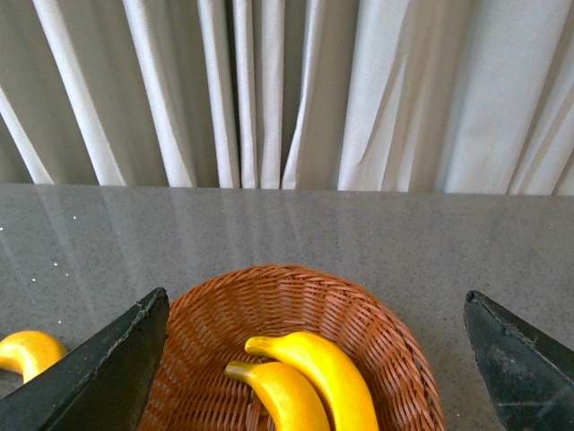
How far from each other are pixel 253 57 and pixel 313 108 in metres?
0.117

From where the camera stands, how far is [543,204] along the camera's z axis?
1.934 feet

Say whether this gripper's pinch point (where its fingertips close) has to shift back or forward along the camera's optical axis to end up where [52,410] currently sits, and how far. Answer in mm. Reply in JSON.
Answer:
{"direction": "back", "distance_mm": 43}

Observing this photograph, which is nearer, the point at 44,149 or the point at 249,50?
the point at 249,50

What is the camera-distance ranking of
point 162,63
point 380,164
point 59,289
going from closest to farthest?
point 59,289 → point 162,63 → point 380,164

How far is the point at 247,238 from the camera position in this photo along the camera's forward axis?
521mm

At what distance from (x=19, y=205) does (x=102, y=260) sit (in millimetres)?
258

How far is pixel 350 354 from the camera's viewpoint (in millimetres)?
332

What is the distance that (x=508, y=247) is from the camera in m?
0.494

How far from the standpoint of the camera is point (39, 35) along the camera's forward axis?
0.561 metres

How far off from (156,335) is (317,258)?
39.9 cm

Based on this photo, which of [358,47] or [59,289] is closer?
[59,289]

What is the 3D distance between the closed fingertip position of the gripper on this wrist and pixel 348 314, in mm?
253

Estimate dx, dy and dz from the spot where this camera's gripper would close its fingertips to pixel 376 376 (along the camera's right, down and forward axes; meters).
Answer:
(0.068, 0.112, 0.203)

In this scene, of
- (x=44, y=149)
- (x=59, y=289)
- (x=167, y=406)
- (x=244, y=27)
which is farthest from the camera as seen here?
(x=44, y=149)

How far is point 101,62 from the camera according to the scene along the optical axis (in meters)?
0.564

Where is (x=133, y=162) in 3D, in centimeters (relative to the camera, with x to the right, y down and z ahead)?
(-28.8, -10.8, 66.6)

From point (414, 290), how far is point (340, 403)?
21.3 centimetres

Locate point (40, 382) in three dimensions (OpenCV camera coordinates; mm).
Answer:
(-44, 29, 63)

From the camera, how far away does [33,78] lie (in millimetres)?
595

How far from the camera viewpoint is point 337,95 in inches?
21.73

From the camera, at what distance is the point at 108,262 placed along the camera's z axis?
0.480m

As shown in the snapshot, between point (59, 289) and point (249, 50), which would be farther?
point (249, 50)

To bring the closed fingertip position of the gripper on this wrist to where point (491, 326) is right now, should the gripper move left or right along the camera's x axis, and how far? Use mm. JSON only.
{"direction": "right", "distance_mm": 43}

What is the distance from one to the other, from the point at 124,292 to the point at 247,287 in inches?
6.98

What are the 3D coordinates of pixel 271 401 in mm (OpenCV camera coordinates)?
(-12, 137, 268)
